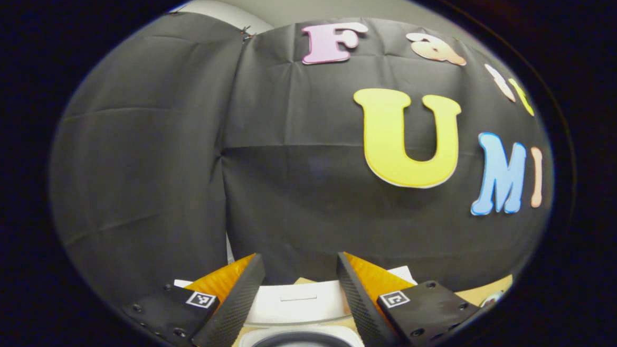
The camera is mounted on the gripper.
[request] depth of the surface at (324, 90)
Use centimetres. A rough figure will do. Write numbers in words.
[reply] Forty-two centimetres.
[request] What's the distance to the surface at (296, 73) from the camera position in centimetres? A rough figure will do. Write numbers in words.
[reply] Forty-two centimetres.
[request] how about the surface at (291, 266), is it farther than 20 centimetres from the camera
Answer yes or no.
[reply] Yes.
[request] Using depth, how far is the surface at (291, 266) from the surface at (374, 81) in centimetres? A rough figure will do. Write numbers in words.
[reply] Sixty-eight centimetres.
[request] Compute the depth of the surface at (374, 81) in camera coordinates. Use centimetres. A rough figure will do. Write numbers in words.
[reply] Thirty-seven centimetres.
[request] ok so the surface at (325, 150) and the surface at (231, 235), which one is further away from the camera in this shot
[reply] The surface at (231, 235).
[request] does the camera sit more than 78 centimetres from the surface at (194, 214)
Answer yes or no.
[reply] No.
